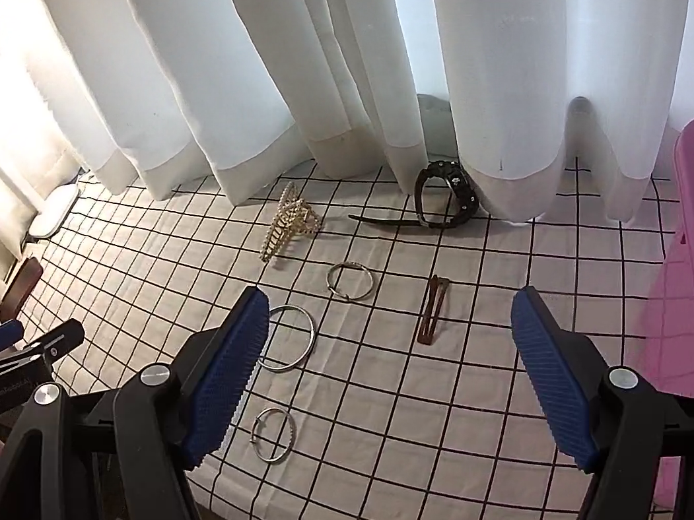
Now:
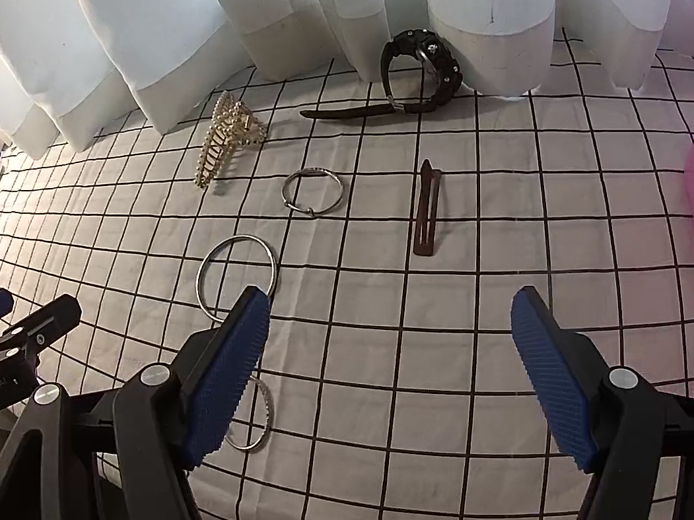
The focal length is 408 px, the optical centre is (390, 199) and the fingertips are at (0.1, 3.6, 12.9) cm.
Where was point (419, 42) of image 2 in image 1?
[446, 173]
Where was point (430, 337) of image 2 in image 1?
[417, 403]
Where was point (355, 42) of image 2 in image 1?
[398, 163]
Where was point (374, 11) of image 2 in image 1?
[415, 143]
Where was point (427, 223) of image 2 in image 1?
[431, 319]
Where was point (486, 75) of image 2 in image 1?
[498, 205]
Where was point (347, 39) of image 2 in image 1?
[391, 160]
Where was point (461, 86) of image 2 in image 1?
[478, 209]
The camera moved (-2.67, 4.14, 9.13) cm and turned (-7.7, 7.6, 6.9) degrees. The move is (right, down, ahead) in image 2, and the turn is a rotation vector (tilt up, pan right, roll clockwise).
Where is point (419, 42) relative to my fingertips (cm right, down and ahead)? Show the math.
Match in image 1: (446, 173)
Lens distortion: too large to triangulate
Depth by eye: about 30.4 cm
Right of the camera: about 2.3 cm
Down from the camera: about -12.4 cm
Offset = (right, down, depth) - fingertips = (2.3, -12.4, 30.4) - (0.1, 3.6, 12.9) = (2.2, -16.0, 17.5) cm
Between the fingers? no
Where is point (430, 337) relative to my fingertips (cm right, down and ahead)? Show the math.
Match in image 1: (417, 403)
Lens distortion: too large to triangulate
Depth by eye: about 24.0 cm
Right of the camera: about 2.5 cm
Down from the camera: about 8.5 cm
Offset = (right, down, depth) - fingertips = (2.5, 8.5, 24.0) - (0.1, 3.6, 12.9) = (2.4, 4.9, 11.1) cm
Between the fingers? no
